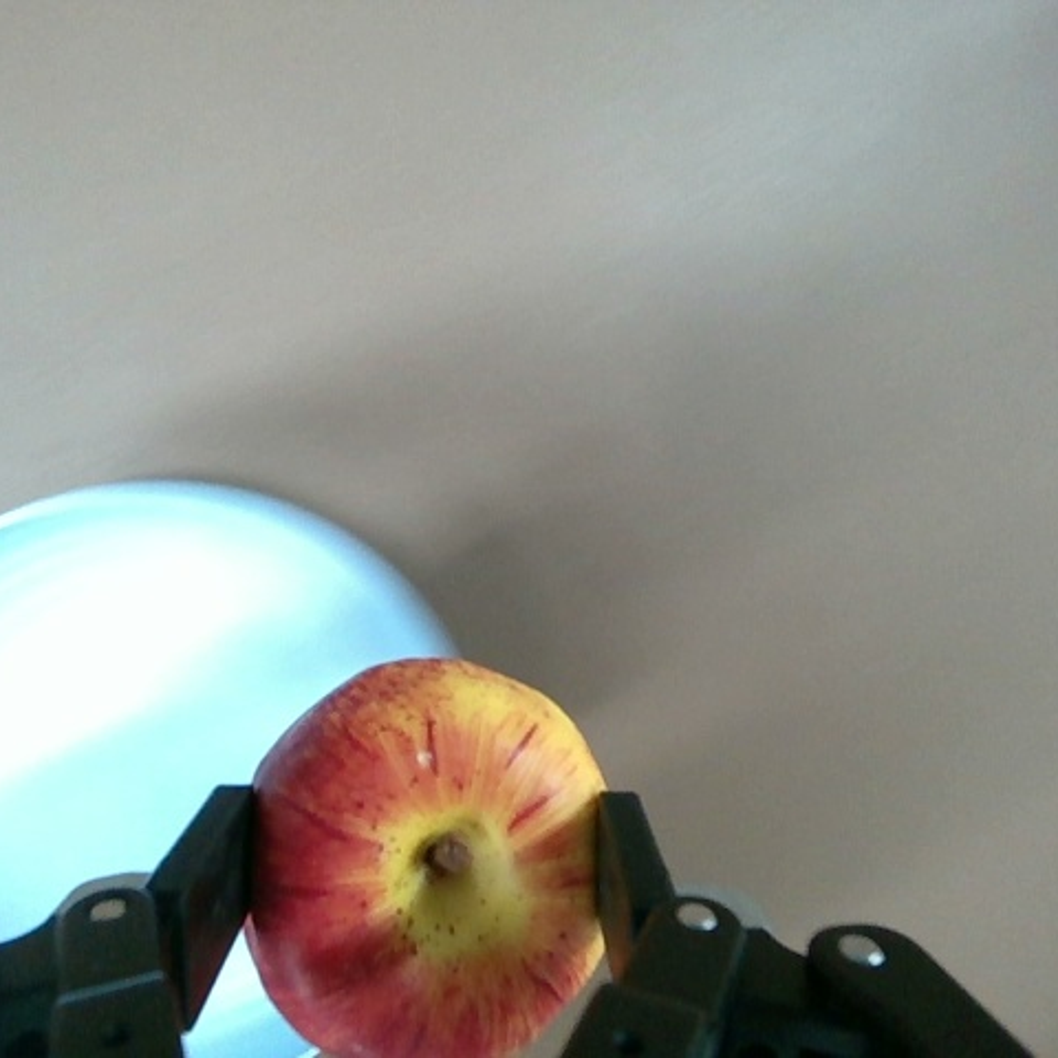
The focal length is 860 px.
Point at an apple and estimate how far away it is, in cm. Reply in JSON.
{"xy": [424, 926], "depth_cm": 13.4}
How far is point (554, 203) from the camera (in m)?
0.290
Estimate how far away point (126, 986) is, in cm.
9.1
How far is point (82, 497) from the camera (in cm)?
24.9
